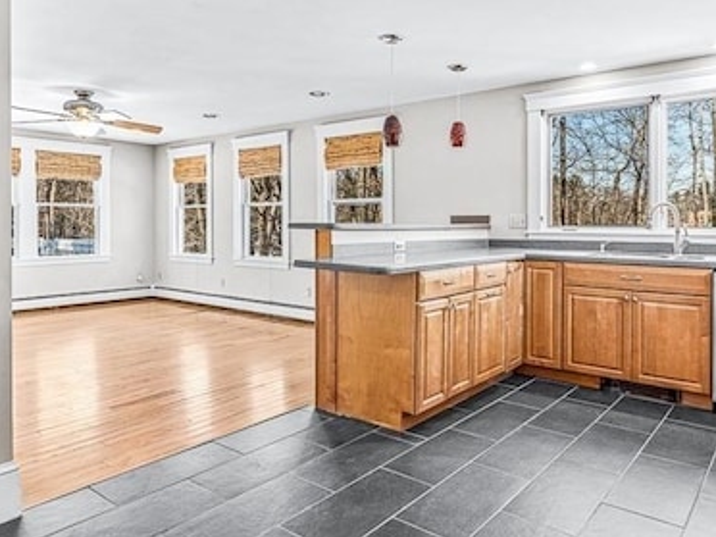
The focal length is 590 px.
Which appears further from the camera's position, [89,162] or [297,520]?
[89,162]

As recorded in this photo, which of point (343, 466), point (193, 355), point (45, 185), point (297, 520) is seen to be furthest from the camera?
point (45, 185)

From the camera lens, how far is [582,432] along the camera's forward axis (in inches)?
128

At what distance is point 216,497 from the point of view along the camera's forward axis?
263cm

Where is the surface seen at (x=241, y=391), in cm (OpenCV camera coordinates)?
(-79, 84, 419)

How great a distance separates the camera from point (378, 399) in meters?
3.47

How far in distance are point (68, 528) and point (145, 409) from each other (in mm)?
1479

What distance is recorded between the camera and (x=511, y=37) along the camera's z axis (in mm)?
3666

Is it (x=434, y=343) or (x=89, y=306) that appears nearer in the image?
(x=434, y=343)

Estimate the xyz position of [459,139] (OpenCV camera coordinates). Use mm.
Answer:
(777, -989, 4375)

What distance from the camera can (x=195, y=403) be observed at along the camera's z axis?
396 centimetres

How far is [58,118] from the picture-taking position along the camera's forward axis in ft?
18.4

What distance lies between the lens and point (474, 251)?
466 centimetres

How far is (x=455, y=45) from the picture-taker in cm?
388

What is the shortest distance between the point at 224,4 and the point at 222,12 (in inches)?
5.1

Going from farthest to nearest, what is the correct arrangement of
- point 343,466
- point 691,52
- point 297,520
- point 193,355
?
point 193,355, point 691,52, point 343,466, point 297,520

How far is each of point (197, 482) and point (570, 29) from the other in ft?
10.7

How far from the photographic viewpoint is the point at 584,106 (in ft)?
14.9

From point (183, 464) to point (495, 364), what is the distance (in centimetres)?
205

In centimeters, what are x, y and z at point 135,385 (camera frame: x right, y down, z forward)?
(-158, 83, 440)

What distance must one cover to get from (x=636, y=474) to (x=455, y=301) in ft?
4.33

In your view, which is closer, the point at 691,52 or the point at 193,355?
the point at 691,52

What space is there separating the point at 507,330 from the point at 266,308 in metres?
4.06
